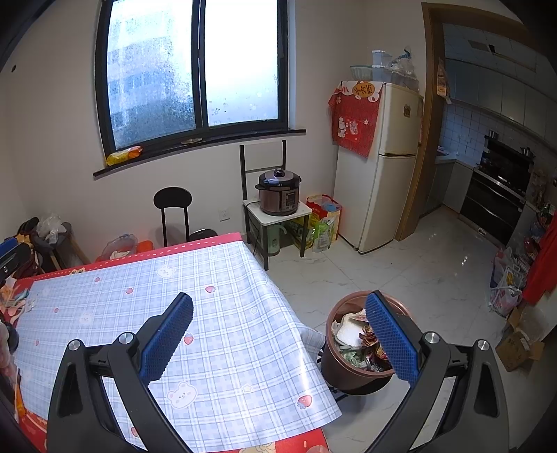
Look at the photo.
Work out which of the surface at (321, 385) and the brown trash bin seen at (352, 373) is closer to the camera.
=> The surface at (321, 385).
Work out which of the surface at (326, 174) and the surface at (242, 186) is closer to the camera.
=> The surface at (242, 186).
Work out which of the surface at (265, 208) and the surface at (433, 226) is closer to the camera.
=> The surface at (265, 208).
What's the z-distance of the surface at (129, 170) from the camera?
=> 112 cm.
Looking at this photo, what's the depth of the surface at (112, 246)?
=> 120 cm.
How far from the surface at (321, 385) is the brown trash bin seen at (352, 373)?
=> 12 cm.
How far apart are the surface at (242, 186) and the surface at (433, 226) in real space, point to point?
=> 222 cm.
